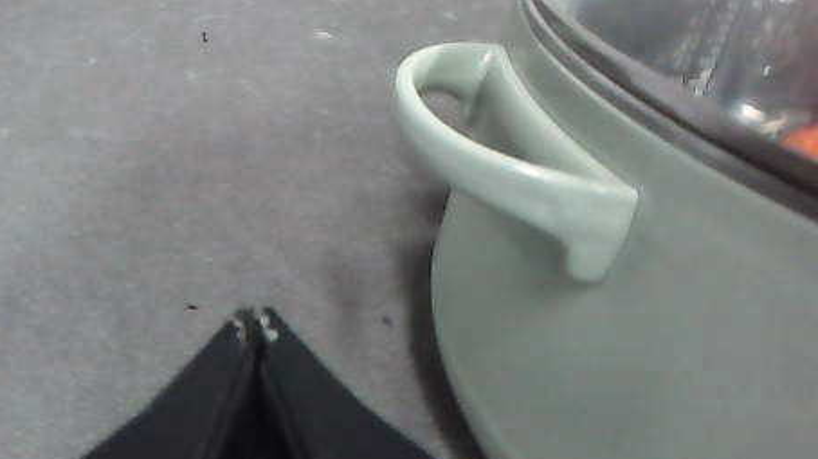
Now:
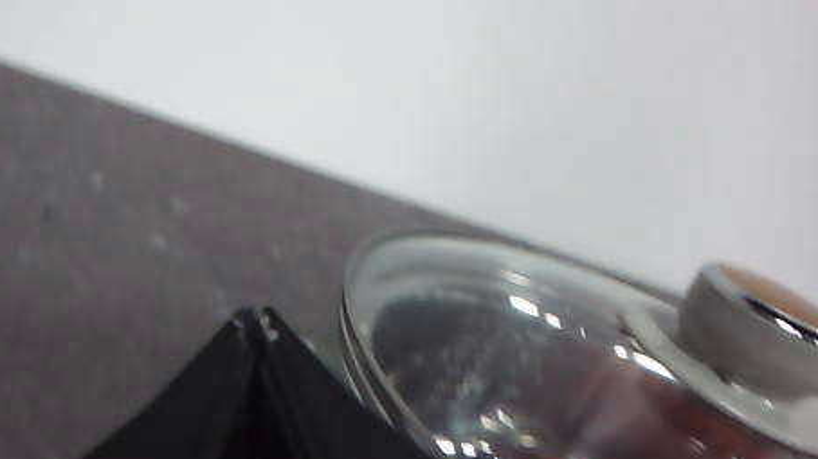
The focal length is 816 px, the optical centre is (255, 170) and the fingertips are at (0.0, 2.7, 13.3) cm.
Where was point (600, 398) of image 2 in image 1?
out of view
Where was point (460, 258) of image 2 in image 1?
out of view
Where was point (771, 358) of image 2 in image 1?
out of view
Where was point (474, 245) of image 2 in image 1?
out of view
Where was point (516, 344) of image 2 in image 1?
[756, 13]
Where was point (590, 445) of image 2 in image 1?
out of view
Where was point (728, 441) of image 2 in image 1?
out of view
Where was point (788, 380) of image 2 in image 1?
out of view
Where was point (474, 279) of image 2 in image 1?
out of view
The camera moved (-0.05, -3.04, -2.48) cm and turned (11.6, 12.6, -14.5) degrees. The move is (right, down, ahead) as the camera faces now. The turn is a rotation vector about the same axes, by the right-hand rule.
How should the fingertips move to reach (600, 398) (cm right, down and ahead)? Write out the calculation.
Same point in image 1: out of view, so can't triangulate
Depth ~ 34.5 cm
Right of the camera = (x - centre x) * depth / focal length = (600 - 255) * 34.5 / 816 = 14.6 cm
Down from the camera = (y - centre y) * depth / focal length = (398 - 170) * 34.5 / 816 = 9.6 cm
Offset = (right, down, depth) - fingertips = (14.6, 9.6, 34.5) - (0.0, 2.7, 13.3) = (14.6, 6.9, 21.2) cm
Between the fingers? no
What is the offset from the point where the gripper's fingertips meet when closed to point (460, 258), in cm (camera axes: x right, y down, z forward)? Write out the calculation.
Same point in image 1: out of view, so can't triangulate
Depth ~ 34.5 cm
Right of the camera = (x - centre x) * depth / focal length = (460 - 255) * 34.5 / 816 = 8.7 cm
Down from the camera = (y - centre y) * depth / focal length = (258 - 170) * 34.5 / 816 = 3.7 cm
Offset = (right, down, depth) - fingertips = (8.7, 3.7, 34.5) - (0.0, 2.7, 13.3) = (8.7, 1.0, 21.2) cm
Between the fingers? no
